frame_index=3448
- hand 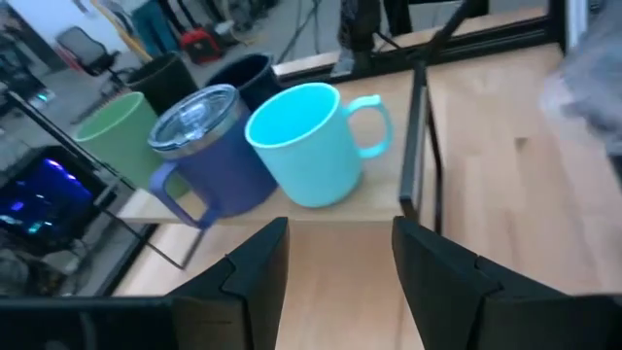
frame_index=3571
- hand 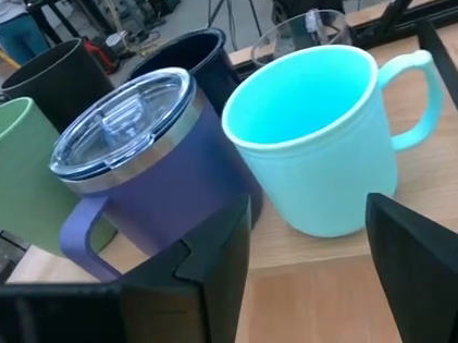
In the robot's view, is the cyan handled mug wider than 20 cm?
No
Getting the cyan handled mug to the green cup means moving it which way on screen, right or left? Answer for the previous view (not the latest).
Left
